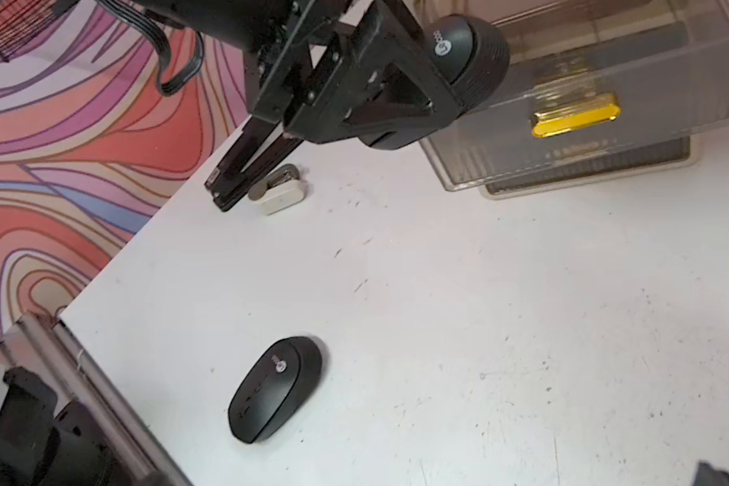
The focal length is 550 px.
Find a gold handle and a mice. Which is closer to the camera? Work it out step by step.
Gold handle: pixel (599, 108), depth ≈ 32.0 cm
Mice: pixel (285, 372), depth ≈ 49.1 cm
Comparison: 32.0 < 49.1
Closer: gold handle
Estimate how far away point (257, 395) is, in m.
0.491
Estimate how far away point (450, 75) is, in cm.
30.5
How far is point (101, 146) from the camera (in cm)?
73.6
